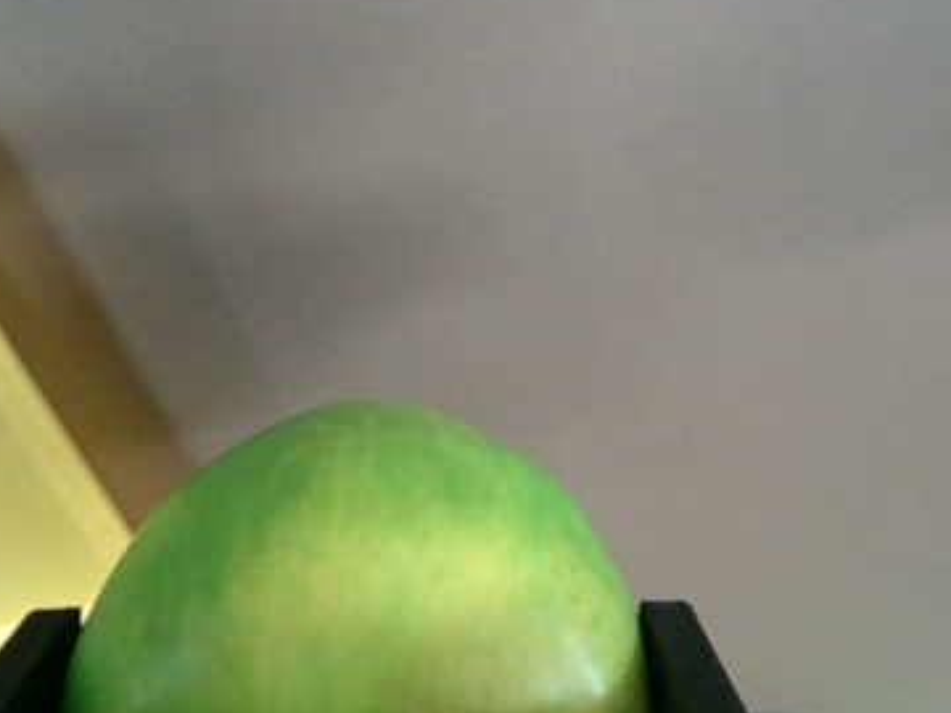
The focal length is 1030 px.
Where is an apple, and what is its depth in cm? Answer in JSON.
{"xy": [357, 640], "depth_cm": 11.8}
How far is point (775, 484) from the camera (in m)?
0.368
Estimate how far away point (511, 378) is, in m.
0.347
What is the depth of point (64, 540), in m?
0.382
